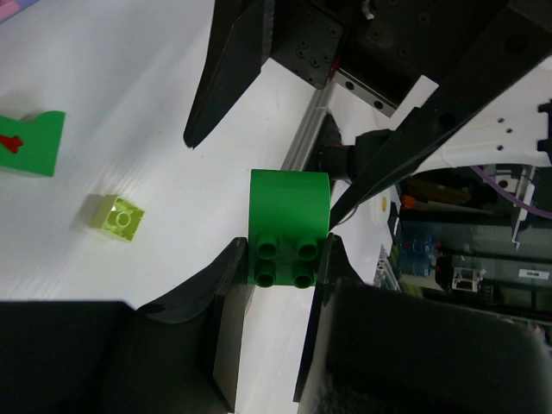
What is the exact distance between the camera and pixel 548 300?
396.9 cm

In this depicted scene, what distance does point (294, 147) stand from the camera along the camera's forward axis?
0.567 m

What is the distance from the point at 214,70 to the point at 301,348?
1.817 ft

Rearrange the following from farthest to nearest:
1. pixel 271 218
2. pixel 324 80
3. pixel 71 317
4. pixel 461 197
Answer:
pixel 461 197 > pixel 324 80 > pixel 271 218 > pixel 71 317

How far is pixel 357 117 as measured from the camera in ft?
2.557

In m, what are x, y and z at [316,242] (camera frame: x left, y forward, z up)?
(-0.016, 0.134, -0.013)

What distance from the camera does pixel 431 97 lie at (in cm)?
13.2

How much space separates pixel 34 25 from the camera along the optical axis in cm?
24.7

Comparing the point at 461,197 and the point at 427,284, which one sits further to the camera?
the point at 427,284

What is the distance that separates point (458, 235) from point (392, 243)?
12.057 feet

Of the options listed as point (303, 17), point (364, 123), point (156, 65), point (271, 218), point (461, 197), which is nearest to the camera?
point (271, 218)

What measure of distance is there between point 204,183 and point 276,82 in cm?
21.7

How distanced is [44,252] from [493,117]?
49.7cm

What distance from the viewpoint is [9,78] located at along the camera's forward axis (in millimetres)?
236

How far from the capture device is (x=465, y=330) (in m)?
0.036

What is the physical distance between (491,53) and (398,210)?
41.71 inches

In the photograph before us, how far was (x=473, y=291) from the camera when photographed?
4.448 meters

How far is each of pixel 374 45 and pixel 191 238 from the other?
28.1cm

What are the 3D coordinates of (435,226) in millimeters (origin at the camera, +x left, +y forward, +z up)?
(-2018, 4254, -204)

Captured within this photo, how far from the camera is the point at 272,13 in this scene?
6.95 inches

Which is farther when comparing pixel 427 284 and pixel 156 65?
pixel 427 284

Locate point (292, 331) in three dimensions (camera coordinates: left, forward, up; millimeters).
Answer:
(-29, 578, -208)

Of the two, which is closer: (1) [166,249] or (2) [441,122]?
(2) [441,122]
